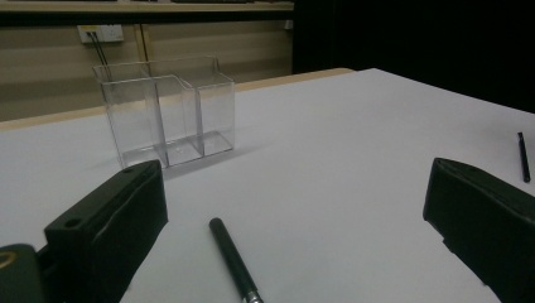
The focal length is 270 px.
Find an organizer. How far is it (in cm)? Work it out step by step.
Position in the image: (168, 97)
Edges: (109, 118), (233, 107)
Size in the image = sqrt((233 - 109)^2 + (118 - 107)^2) = 124 px
Physical size ≈ 12.4 cm
Distance from the camera = focal length * physical size / size in the image = 270 * 12.4 / 124 = 27.0 cm
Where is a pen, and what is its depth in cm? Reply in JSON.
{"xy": [247, 289], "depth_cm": 17.5}
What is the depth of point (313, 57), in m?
1.503
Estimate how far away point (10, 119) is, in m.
1.134
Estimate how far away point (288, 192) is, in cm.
27.6
